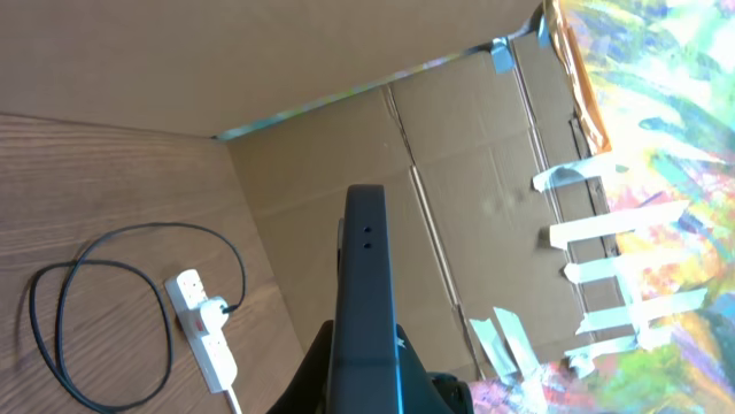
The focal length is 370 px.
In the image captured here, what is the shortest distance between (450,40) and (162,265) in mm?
705

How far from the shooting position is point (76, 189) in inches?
19.22

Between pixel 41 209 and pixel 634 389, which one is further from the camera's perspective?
pixel 634 389

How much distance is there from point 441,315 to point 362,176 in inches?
16.30

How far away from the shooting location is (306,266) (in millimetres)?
990

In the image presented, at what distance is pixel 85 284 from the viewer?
18.03 inches

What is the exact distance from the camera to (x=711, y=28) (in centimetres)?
85.8

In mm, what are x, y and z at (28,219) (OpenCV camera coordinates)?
(-383, 13, 415)

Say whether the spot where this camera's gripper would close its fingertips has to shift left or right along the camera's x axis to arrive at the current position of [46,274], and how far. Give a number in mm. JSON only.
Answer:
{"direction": "left", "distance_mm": 362}

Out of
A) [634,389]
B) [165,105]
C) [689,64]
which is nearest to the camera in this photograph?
[165,105]

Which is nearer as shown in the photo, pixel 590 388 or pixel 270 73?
pixel 270 73

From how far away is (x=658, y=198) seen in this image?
907 mm

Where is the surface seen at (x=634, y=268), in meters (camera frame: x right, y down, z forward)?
(0.666, 0.153, 0.925)

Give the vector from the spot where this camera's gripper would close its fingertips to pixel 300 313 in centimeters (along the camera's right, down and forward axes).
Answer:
(-18.3, 25.2, 91.2)

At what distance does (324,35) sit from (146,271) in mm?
444

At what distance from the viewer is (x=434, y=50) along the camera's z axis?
81.7 cm

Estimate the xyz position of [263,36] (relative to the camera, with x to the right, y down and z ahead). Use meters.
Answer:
(-0.137, -0.224, 0.485)

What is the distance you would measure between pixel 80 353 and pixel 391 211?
0.672 m

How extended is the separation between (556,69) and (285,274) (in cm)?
85.5

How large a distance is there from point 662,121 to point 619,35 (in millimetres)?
231

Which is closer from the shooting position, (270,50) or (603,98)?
(270,50)

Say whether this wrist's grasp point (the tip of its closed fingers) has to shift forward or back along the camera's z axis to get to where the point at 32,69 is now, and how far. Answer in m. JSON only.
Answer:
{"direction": "forward", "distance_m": 0.276}

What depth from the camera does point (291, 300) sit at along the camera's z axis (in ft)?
3.298

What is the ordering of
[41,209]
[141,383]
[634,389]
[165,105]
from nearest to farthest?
[41,209], [141,383], [165,105], [634,389]

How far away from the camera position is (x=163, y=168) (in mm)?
683

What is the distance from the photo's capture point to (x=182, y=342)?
0.586 m

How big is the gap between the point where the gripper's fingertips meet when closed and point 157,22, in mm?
413
